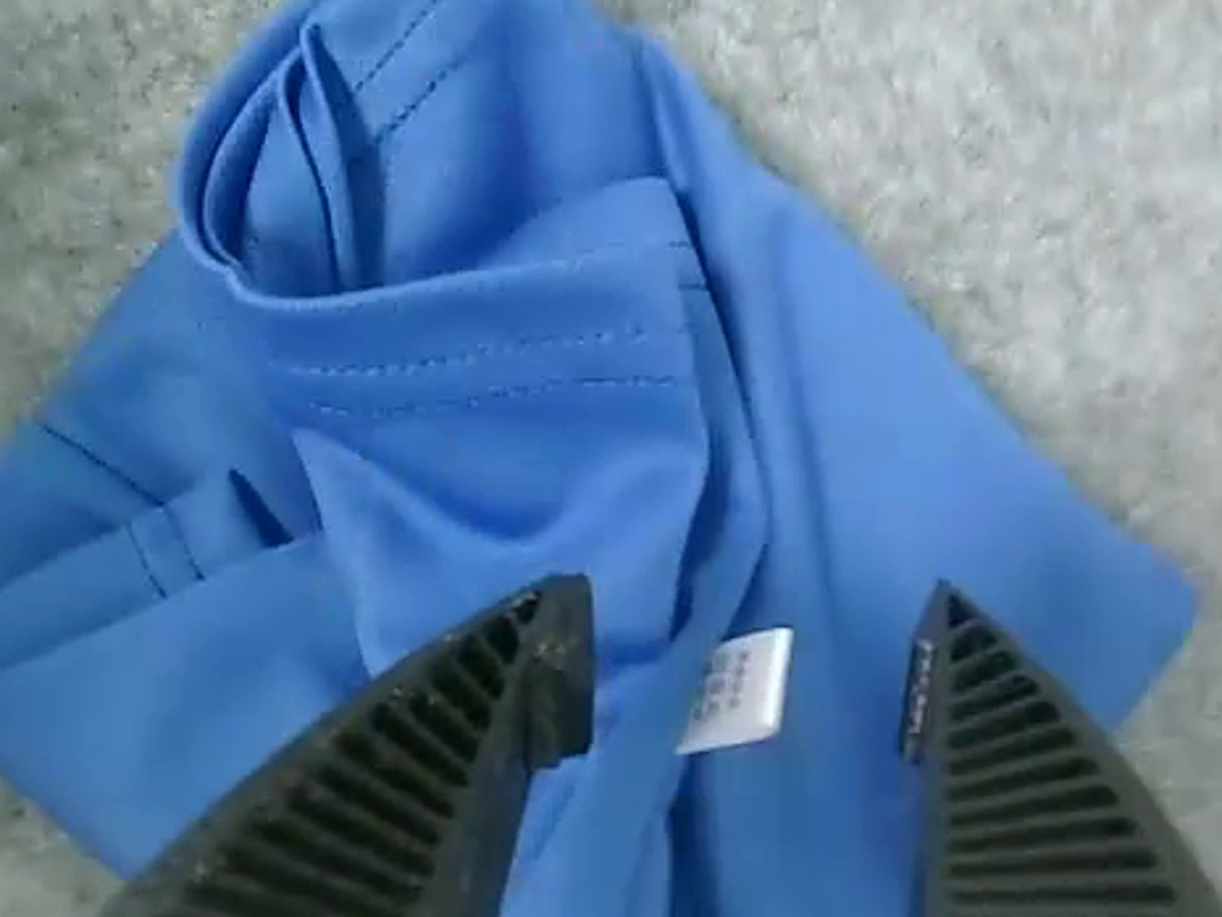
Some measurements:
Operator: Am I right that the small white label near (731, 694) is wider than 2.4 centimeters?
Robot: no
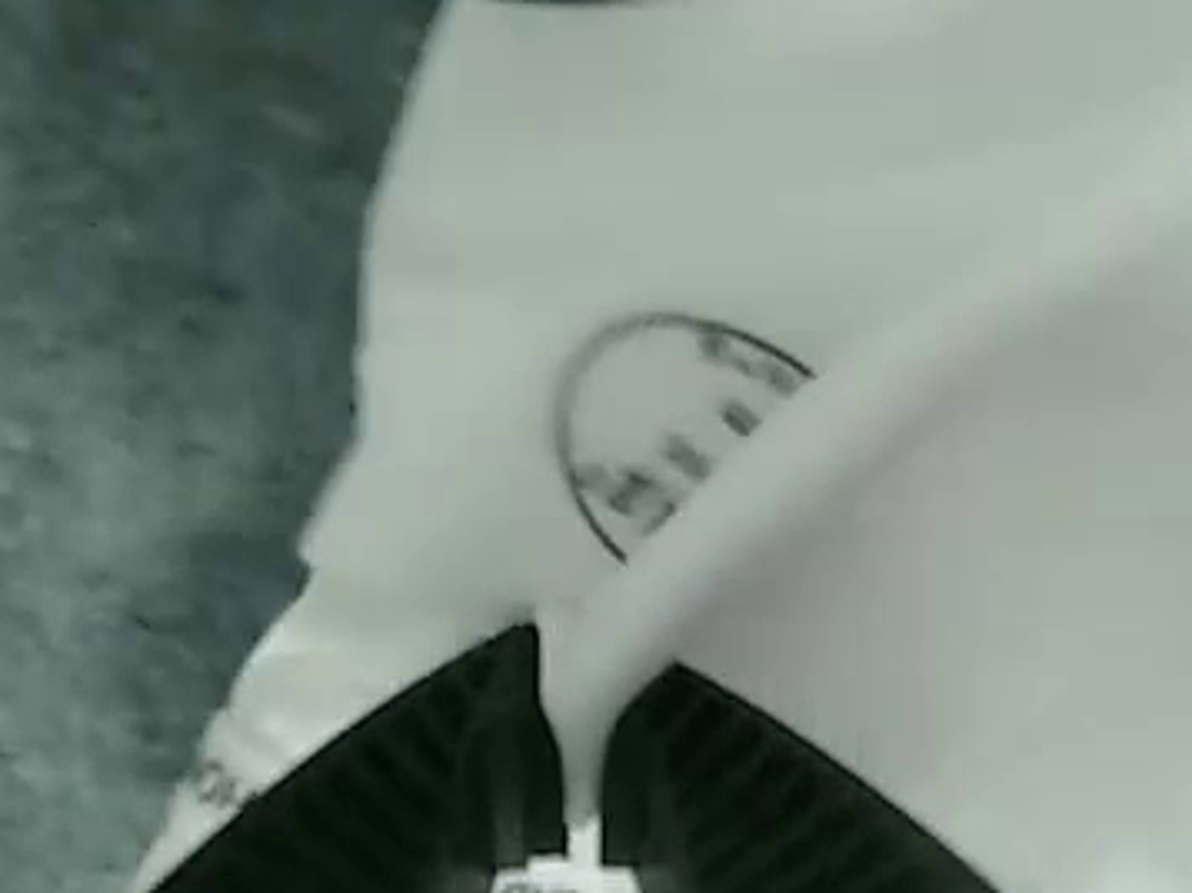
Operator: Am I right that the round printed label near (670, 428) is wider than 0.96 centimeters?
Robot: yes
